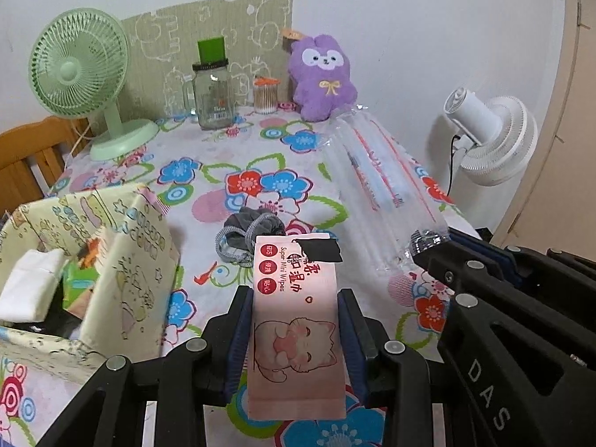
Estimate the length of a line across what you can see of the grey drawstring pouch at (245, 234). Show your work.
Physical size ~ 6.9 cm
Edge pixels: (220, 259), (271, 211)
Size in pixels = sqrt((271 - 220)**2 + (259 - 211)**2) = 70 px
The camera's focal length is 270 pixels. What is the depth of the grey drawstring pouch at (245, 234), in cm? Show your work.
Depth = focal length * physical size / size in pixels = 270 * 6.9 / 70 = 26.6 cm
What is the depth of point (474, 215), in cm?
107.8
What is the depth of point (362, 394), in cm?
6.6
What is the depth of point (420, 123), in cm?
73.7
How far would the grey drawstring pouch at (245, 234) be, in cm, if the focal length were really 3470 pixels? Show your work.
Depth = focal length * physical size / size in pixels = 3470 * 6.9 / 70 = 342.0 cm
